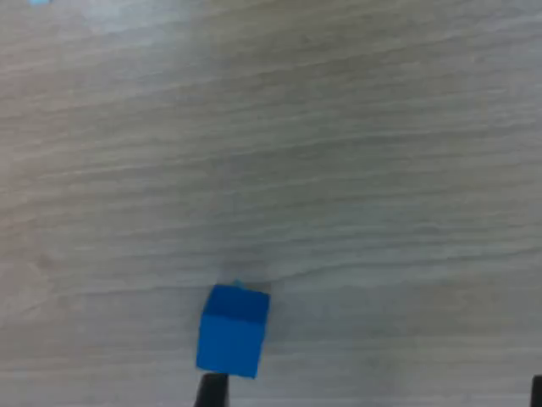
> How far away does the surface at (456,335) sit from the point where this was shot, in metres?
Its depth is about 0.220 metres.
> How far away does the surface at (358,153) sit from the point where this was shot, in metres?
Its depth is about 0.202 metres.
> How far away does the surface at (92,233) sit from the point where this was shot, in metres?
Its depth is about 0.226 metres.
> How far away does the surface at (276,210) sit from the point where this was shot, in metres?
Its depth is about 0.213 metres.
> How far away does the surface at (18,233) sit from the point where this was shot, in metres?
Its depth is about 0.230 metres.
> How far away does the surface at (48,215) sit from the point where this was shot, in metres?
Its depth is about 0.225 metres.
